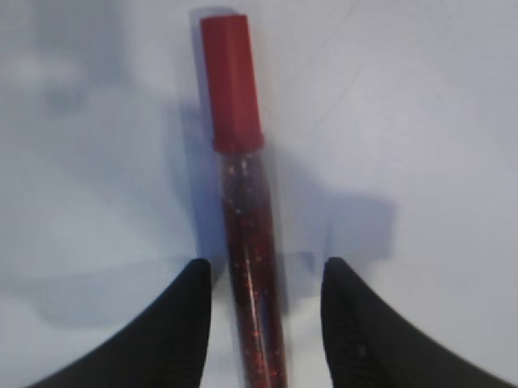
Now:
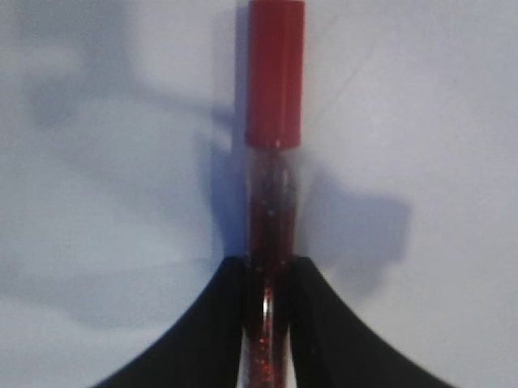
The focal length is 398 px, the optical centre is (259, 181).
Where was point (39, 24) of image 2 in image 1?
[44, 42]
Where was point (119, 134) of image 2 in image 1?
[120, 145]
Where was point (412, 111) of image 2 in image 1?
[398, 122]
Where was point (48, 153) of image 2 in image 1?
[51, 163]
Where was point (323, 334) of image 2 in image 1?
on the gripper
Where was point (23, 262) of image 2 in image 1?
[25, 269]
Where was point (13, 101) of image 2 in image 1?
[19, 114]
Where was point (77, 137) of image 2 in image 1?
[79, 148]
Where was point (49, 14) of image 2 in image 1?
[54, 32]
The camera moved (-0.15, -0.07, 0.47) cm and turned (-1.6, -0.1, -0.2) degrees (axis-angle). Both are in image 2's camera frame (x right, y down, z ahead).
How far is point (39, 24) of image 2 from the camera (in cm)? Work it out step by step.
In image 1: (44, 42)
Lens distortion: small
Corrected for the turn = (44, 42) rotated by (1.6, 0.1, 0.2) degrees = (43, 29)
Parallax in y = 29 - 24 = 5 px, too small to triangulate
Estimated depth ≈ 9.2 cm
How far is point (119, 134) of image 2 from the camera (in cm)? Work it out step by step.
In image 1: (120, 145)
Lens distortion: small
Corrected for the turn = (120, 145) rotated by (1.6, 0.1, 0.2) degrees = (121, 133)
Parallax in x = 121 - 119 = 2 px, too small to triangulate
Estimated depth ≈ 10.3 cm
